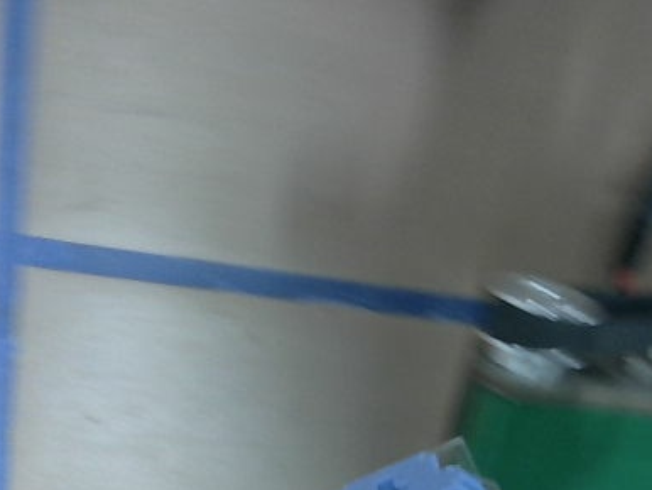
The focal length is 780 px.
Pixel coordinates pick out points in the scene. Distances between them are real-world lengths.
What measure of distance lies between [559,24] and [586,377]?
11.0cm

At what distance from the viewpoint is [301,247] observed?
260 mm

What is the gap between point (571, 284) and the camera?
0.267 metres

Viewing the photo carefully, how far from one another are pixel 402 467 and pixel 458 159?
0.136 m

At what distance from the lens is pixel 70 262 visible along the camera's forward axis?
10.19 inches

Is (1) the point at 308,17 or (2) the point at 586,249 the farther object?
(2) the point at 586,249

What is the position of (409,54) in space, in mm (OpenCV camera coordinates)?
(26, -58, 245)

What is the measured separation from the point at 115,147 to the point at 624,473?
0.585 feet

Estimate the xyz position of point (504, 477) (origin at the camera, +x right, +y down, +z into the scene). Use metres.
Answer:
(0.048, 0.063, 0.206)

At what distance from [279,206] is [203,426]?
85mm

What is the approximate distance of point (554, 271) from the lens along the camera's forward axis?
0.266 meters

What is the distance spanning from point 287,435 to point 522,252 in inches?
4.15

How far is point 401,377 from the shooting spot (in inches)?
10.79

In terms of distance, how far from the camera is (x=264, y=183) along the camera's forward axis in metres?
0.254

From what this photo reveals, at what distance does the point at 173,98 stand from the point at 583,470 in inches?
6.38

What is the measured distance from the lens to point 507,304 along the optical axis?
20.0 centimetres

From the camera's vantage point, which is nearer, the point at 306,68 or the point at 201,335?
the point at 306,68

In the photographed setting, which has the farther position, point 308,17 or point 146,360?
point 146,360

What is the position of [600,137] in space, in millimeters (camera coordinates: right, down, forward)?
(89, -35, 254)

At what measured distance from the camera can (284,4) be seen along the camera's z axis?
240mm

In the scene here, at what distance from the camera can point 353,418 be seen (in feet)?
0.913
